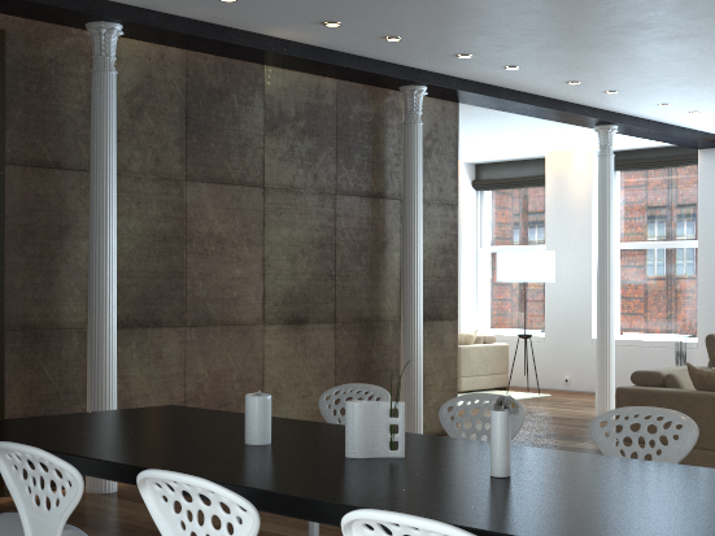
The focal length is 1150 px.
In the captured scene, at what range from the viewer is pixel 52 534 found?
3169 mm

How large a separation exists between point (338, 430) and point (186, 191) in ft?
12.9

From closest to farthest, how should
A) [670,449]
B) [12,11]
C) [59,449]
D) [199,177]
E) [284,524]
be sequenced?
1. [59,449]
2. [670,449]
3. [284,524]
4. [12,11]
5. [199,177]

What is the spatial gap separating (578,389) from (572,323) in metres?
0.83

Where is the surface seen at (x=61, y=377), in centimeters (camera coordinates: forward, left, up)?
(719, 185, -68)

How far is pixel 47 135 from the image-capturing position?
7135 mm

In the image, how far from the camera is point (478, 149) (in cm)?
1426

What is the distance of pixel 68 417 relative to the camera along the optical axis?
15.4 ft

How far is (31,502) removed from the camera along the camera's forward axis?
3.24 m

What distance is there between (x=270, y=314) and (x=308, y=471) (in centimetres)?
519

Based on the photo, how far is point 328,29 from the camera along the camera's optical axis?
7706 millimetres

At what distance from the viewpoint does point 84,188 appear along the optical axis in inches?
288

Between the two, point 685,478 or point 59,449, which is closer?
point 685,478

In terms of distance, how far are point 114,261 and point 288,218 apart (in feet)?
5.96

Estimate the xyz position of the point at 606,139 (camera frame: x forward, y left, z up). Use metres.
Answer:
(11.40, -2.46, 1.27)

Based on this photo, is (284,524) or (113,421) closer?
(113,421)

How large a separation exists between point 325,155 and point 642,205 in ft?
21.2

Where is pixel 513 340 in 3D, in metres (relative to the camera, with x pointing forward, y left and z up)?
(15.02, -2.03, -0.95)

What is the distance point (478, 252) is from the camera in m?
15.8

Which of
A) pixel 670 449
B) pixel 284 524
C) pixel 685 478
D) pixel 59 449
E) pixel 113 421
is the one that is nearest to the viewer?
pixel 685 478

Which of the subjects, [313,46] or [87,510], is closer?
[87,510]

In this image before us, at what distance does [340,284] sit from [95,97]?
269cm

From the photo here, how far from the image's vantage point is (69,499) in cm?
311
